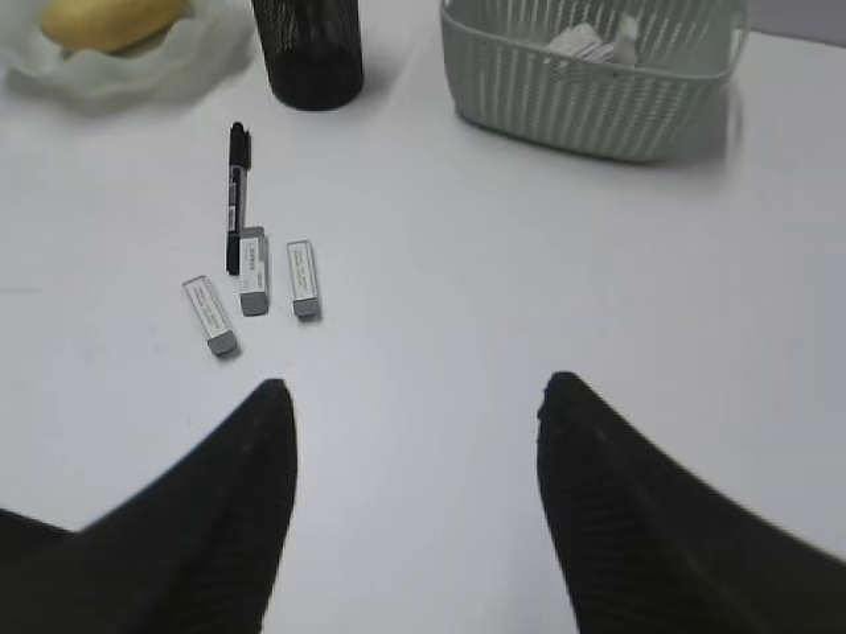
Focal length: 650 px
**Question:** To turn away from the basket at [587, 93], should the wrist camera pan right or left?
**Answer:** left

**Question:** Which way should the basket at [587, 93] slide to reach the nearer side edge of the photo, left or right?
**Answer:** right

